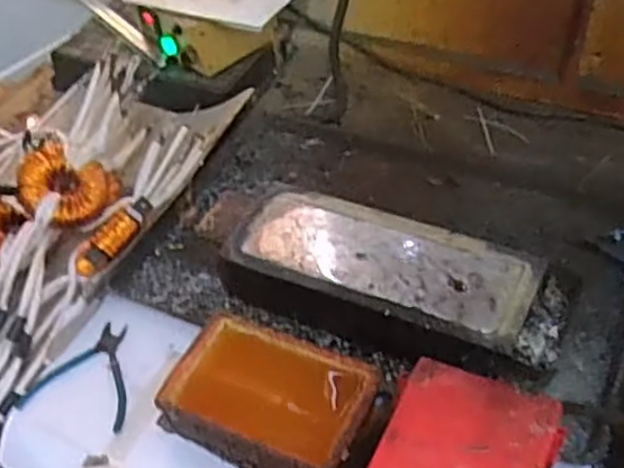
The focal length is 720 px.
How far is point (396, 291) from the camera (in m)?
0.79
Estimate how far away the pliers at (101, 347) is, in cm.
83.5
